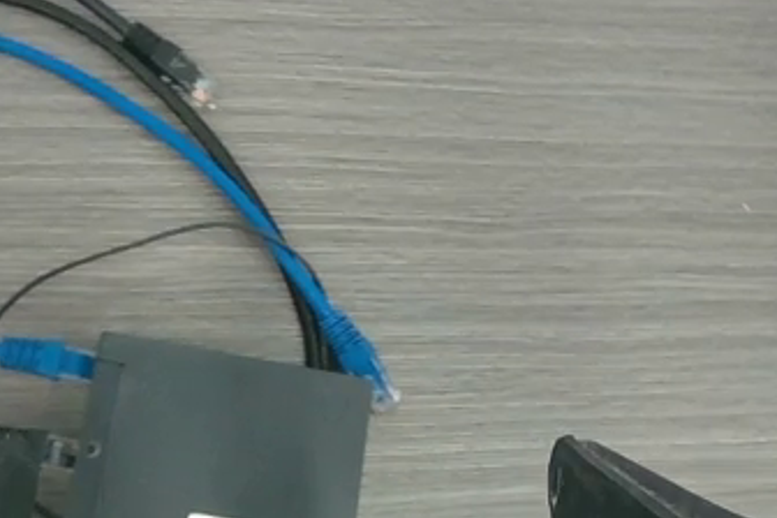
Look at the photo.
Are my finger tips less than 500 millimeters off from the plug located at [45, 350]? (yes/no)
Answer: yes
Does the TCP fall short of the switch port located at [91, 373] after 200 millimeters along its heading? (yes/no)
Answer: no
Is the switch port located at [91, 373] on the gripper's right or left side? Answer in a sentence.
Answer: That's left.
